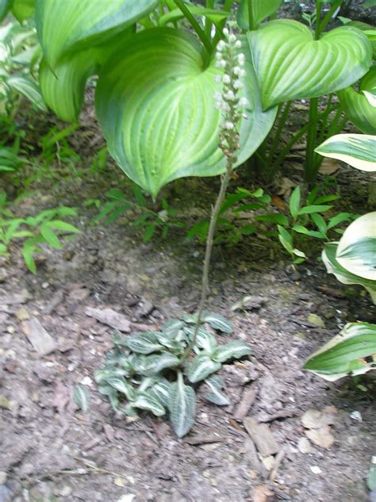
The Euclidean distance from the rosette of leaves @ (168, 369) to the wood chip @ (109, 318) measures 10.5 centimetres.
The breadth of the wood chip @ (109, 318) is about 1.9 centimetres.
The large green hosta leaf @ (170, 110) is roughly 19.5 centimetres across.
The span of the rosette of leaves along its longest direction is 16.3 centimetres.
